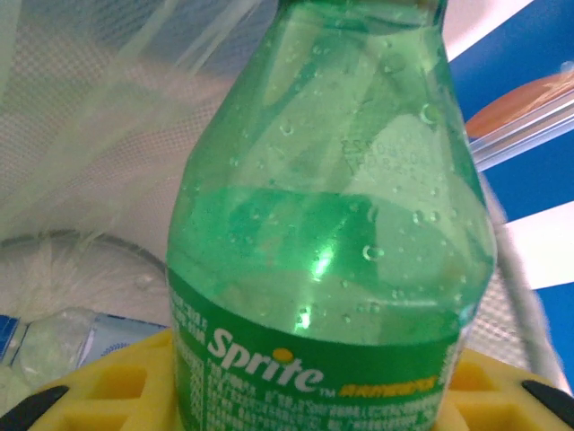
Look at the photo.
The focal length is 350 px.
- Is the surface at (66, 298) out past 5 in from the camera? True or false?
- true
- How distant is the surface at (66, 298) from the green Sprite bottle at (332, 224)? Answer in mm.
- Roughly 307 mm.
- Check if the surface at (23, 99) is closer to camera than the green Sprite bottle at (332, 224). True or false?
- false
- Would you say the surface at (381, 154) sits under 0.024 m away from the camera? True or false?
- false
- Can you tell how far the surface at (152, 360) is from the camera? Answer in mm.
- 73 mm, roughly.
